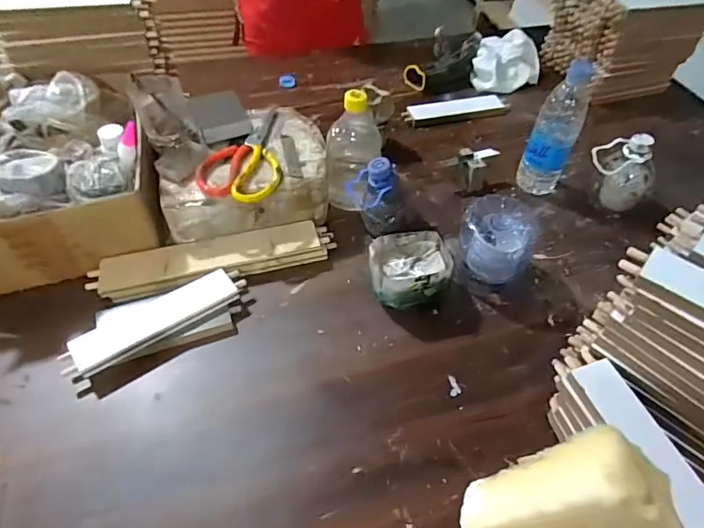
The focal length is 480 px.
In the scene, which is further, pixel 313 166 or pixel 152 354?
pixel 313 166

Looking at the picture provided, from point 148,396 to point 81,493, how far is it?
0.354ft

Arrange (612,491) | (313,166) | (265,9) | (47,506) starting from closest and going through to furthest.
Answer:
(612,491)
(47,506)
(313,166)
(265,9)

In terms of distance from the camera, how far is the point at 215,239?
0.666 m

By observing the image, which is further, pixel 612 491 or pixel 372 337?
pixel 372 337

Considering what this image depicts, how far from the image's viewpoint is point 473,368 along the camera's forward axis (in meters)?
0.581

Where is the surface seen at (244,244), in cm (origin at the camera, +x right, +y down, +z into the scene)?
(-14.6, -2.7, 66.5)

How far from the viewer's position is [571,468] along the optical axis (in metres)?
0.248

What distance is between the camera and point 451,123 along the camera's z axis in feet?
2.951

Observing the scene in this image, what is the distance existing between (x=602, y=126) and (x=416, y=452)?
29.20 inches

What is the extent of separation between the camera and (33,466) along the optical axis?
1.664 ft

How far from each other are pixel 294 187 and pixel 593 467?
50.2 centimetres

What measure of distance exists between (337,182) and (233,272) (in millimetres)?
202

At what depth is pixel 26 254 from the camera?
0.606 m

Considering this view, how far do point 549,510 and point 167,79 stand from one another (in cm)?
65.2

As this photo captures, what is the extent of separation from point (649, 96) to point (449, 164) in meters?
0.562

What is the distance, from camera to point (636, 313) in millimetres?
443

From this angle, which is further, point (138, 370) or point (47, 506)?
point (138, 370)

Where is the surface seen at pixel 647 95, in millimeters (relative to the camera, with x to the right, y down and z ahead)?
(634, -360, 998)

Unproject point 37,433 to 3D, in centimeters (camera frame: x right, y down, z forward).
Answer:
(-33.3, 18.0, 52.6)

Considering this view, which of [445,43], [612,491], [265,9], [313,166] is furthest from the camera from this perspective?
[265,9]

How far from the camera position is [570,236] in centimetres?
71.4

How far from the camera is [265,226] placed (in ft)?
2.266
